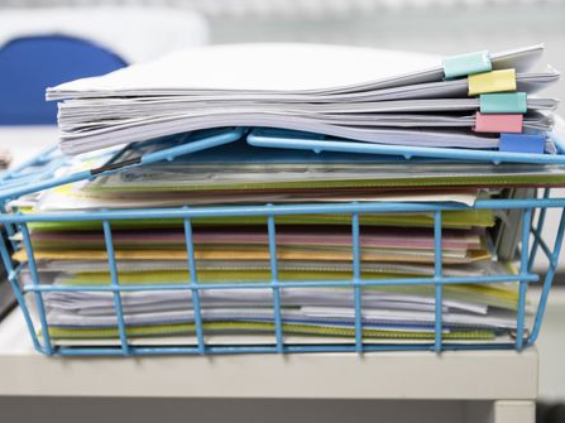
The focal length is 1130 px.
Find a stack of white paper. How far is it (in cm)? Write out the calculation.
Position in the image: (293, 97)
Opposite edges: (51, 97), (555, 101)
Size in pixels = sqrt((555 - 51)**2 + (101 - 97)**2) = 504 px
Actual size ~ 29.1 cm
Distance from the camera = focal length * actual size / size in pixels = 1130 * 29.1 / 504 = 65.2 cm
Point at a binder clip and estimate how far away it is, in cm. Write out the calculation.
Position in the image: (467, 65)
Opposite edges: (443, 70), (489, 59)
Size in pixels = sqrt((489 - 443)**2 + (70 - 59)**2) = 47 px
Actual size ~ 2.7 cm
Distance from the camera = focal length * actual size / size in pixels = 1130 * 2.7 / 47 = 64.9 cm
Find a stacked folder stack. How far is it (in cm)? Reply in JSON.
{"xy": [297, 166], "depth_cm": 67.0}
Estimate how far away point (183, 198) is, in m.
0.679
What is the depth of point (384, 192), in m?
0.667
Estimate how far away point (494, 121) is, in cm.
64.2
